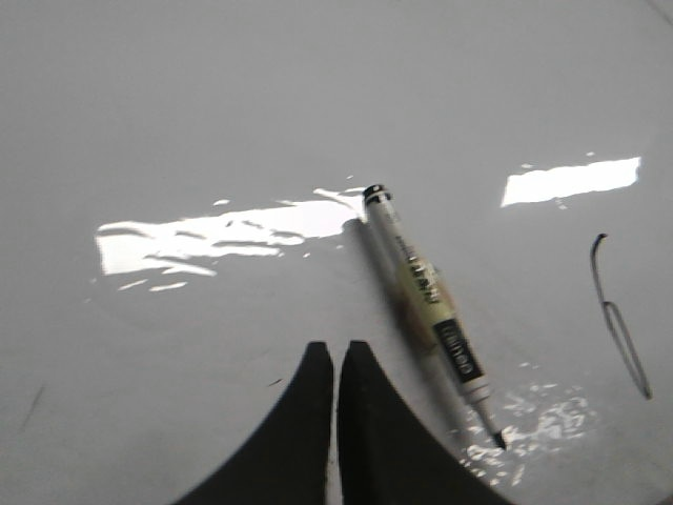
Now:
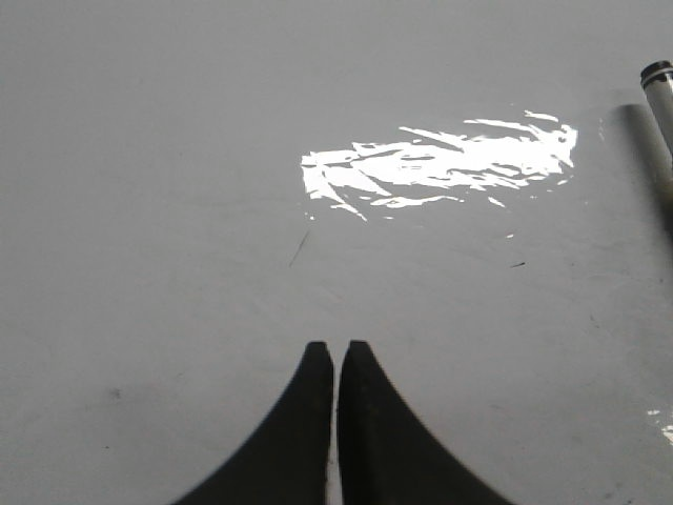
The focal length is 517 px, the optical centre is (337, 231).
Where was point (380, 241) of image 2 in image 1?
[127, 386]
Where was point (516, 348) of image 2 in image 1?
hidden
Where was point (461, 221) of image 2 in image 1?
[214, 349]
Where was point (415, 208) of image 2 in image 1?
[166, 343]
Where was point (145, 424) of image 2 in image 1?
out of view
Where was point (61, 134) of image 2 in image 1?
out of view
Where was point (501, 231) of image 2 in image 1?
[254, 354]
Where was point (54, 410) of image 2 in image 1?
out of view
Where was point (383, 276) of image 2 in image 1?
[131, 425]
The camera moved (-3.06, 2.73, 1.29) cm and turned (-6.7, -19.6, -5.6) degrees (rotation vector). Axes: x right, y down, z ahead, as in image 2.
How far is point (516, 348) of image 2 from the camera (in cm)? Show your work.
Same point in image 1: hidden, so can't triangulate
Depth ≈ 20.5 cm
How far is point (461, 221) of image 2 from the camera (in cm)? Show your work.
Same point in image 1: (214, 349)
Lens distortion: small
Without the rotation = (214, 349) rotated by (6.7, 19.6, 5.6) degrees = (386, 281)
Shift in x = 386 − 461 = -75 px
Pixels from centre = 386 − 337 = 49 px
Depth = (focal length × move right − pixels from centre × move ahead) ÷ shift = (517 × (-3.06) − 49 × 1.29) ÷ (-75) = (-1582.02 − 63.21) ÷ (-75) = -1645.23 ÷ (-75) = 21.9 cm
